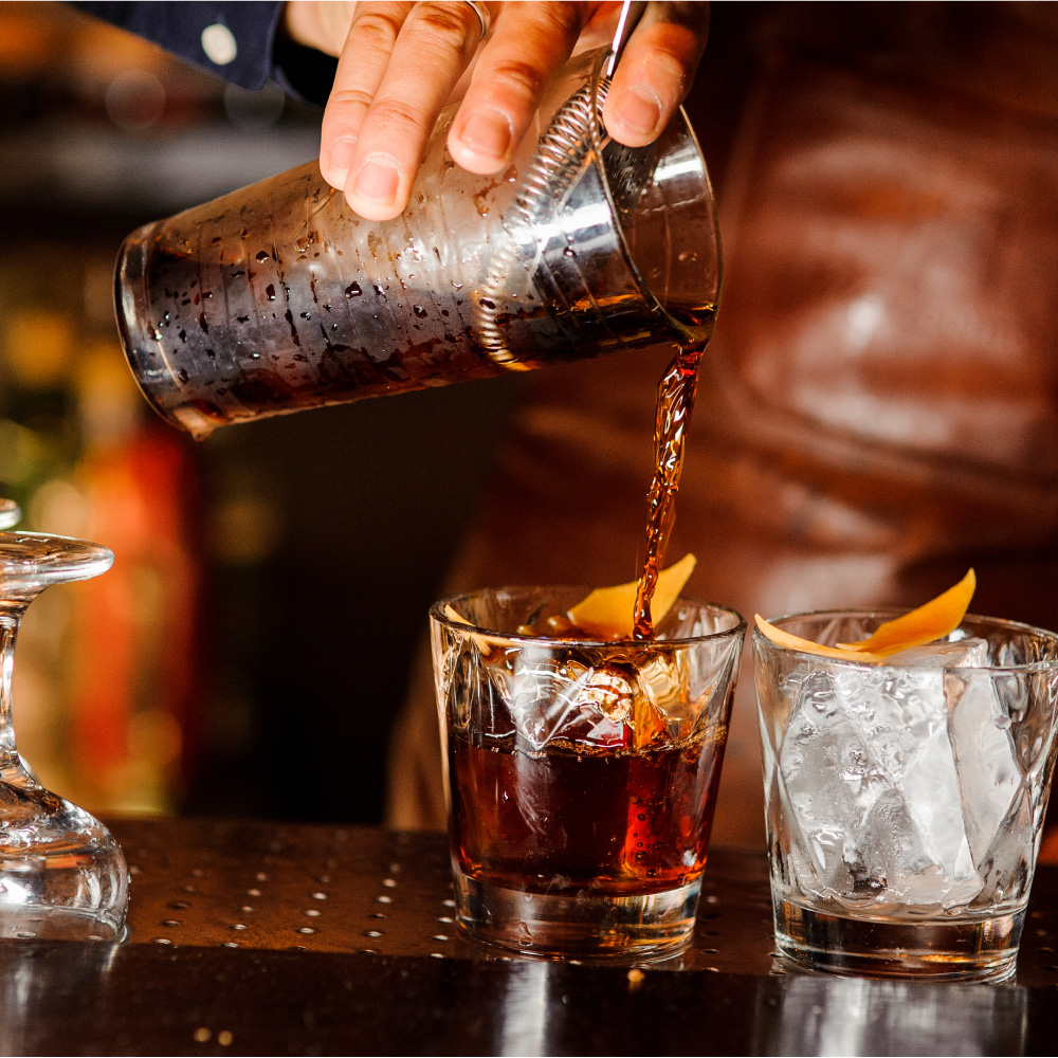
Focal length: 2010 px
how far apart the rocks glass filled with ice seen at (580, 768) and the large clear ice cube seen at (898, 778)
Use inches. Around 3.2 in, point to point.
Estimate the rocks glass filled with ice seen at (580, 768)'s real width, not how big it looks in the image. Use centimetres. Something like 7.2 cm.
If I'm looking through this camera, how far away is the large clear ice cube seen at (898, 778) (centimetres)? 51.7 cm.
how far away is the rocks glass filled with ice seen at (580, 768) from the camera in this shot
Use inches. Maybe 20.6 in.
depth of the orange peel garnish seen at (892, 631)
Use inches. The camera is 22.2 in from the orange peel garnish seen at (892, 631).
